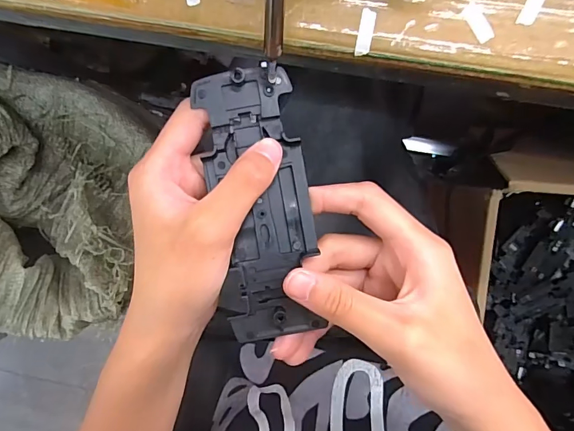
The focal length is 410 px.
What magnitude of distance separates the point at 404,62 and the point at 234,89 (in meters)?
0.078

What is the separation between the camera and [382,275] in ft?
0.676

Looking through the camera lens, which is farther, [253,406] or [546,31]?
[253,406]

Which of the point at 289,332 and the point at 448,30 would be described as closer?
the point at 448,30

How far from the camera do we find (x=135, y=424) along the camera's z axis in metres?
0.214

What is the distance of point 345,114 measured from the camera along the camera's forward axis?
1.280ft

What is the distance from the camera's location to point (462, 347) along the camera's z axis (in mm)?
180

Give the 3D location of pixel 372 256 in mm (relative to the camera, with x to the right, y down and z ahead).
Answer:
(41, 20, 207)

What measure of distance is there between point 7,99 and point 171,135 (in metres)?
0.414

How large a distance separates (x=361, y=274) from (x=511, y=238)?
0.565 meters

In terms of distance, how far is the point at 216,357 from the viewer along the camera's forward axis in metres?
0.347

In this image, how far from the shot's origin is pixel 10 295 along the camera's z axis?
419 millimetres

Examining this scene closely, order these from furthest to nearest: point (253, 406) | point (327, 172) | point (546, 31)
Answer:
point (327, 172)
point (253, 406)
point (546, 31)

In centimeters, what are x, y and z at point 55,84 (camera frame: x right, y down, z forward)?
(-28.4, -16.0, 48.5)

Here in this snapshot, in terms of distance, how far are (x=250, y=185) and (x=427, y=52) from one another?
9.6cm

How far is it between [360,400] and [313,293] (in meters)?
0.171

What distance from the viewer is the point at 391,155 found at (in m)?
0.426

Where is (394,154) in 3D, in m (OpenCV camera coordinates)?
(0.108, -0.063, 0.428)

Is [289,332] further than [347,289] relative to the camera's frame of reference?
Yes

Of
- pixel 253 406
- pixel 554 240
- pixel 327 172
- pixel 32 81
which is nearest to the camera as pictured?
pixel 253 406

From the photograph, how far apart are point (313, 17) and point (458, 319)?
0.475 ft

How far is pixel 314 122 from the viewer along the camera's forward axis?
1.303 feet

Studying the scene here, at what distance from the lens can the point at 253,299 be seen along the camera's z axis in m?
0.200
